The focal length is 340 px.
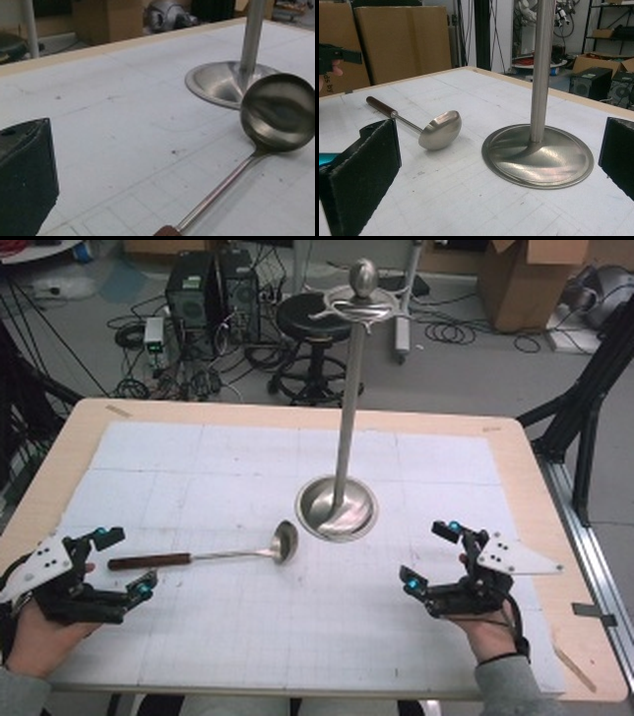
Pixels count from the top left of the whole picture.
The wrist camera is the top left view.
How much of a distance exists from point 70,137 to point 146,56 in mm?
230

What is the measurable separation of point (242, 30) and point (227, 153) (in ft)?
1.42

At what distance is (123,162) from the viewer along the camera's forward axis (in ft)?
0.89

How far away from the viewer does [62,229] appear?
0.21 m

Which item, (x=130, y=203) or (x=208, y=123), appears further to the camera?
(x=208, y=123)

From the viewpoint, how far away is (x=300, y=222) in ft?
0.71

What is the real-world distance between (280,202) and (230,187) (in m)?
0.04

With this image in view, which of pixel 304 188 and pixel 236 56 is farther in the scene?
pixel 236 56

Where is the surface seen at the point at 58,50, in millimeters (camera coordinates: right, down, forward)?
(-680, -467, 2382)

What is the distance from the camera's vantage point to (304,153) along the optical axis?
0.944 feet

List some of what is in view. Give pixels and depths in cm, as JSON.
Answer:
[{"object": "ladle", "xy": [280, 114], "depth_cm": 28.3}]

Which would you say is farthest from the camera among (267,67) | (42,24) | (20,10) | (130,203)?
(42,24)

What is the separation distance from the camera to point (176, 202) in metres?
0.23

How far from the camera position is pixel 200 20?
9.129 feet

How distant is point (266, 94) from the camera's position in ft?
0.95

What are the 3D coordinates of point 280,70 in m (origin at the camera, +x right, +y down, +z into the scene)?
(0.174, -0.067, 0.463)

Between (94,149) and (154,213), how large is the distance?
0.288 feet

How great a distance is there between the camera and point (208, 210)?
0.23 metres
